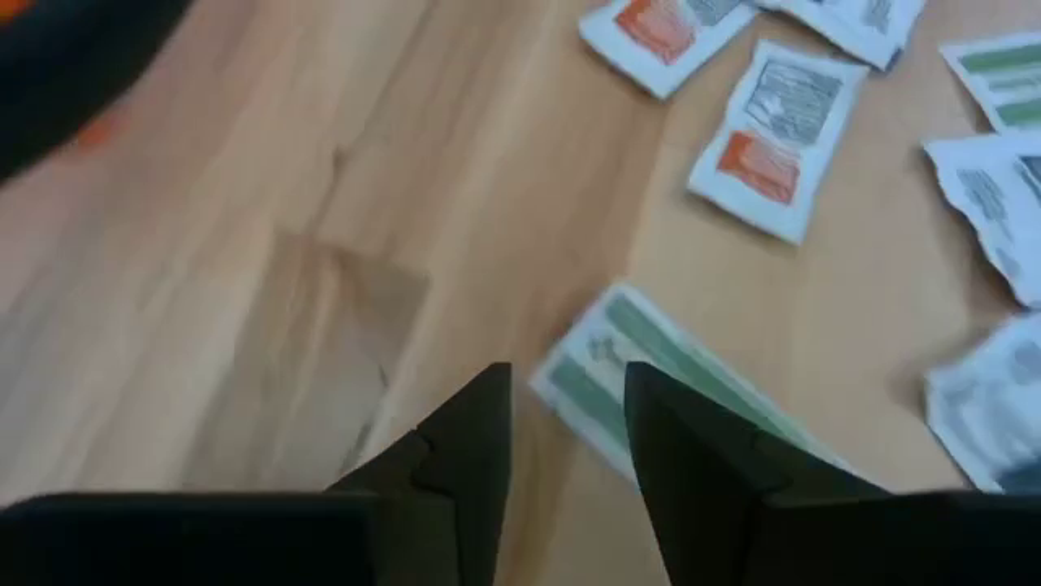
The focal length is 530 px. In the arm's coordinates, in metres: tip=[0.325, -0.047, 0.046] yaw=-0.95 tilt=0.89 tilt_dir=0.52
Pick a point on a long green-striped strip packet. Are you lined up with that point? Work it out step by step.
Long green-striped strip packet: pixel (664, 344)
Spot straight below the gripper: (564, 404)
Error right in the image ≈ 0.024 m
Error up in the image ≈ 0.015 m
Image right, in the arm's axes = (cos(yaw), sin(yaw)) = (cos(-0.95), sin(-0.95)) = (0.582, -0.813)
Image up, in the arm's axes = (-sin(yaw), cos(yaw)) = (0.813, 0.582)
Move = error right × image right + error up × image up = 0.024 × (0.582, -0.813) + 0.015 × (0.813, 0.582) = (0.026, -0.011) m
Target = tip + move = (0.325, -0.047) + (0.026, -0.011) = (0.351, -0.058) m
Length of the move = √(0.026² + (-0.011)²) = 0.028 m
Lined up (within 0.02 m)? 0.028 ≥ 0.02, so no
